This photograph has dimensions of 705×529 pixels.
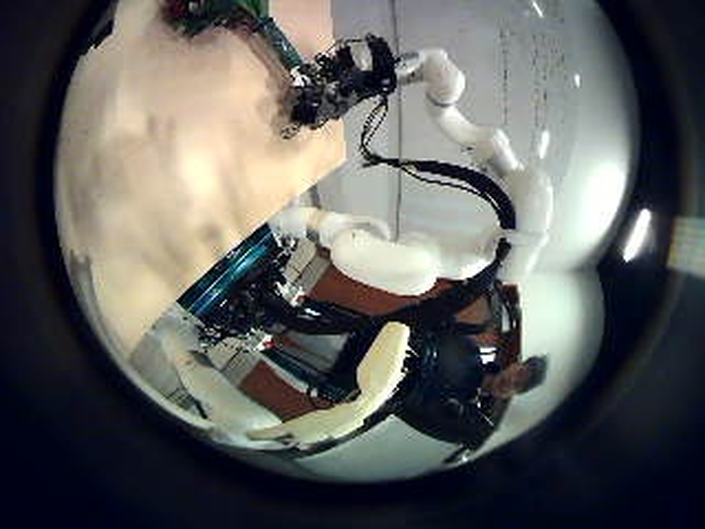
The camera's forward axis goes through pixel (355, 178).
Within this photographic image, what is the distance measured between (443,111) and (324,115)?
0.815ft

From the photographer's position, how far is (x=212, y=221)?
26.1 cm

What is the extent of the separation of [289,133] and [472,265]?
1.607ft

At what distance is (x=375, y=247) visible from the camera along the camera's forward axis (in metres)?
0.273

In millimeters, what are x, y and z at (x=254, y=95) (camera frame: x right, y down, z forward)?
(-222, -182, 311)

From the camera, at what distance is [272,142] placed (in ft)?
1.210

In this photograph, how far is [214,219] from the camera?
26.6 cm

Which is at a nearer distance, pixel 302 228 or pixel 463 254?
pixel 463 254

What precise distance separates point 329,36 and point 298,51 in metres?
0.180

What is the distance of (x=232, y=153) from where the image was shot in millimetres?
292

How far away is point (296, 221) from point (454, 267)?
36.9 centimetres

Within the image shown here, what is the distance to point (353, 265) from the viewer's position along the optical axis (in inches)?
10.64

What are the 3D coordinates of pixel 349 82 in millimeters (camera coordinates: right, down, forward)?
(-12, -196, 314)

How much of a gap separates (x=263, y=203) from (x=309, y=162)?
0.593ft

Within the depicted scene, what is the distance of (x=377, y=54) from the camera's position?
273 millimetres

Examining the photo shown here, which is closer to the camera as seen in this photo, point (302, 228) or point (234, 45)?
point (234, 45)

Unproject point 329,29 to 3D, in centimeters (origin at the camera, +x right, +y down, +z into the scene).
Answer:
(-8.8, -51.2, 45.0)

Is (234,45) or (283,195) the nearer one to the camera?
(234,45)

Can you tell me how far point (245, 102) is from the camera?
0.297 metres

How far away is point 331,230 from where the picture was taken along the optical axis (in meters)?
0.362

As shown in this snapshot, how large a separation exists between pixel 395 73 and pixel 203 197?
449 mm
